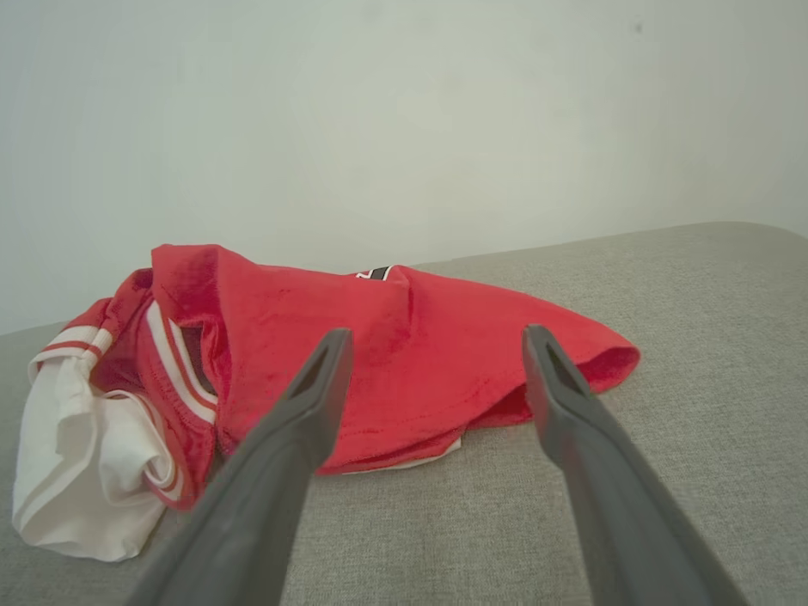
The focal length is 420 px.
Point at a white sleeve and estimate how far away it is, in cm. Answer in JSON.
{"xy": [87, 508], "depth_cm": 19.4}
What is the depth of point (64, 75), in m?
0.515
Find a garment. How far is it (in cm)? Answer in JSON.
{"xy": [167, 368], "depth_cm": 23.7}
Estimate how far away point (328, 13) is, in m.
0.492
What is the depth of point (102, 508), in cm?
19.7
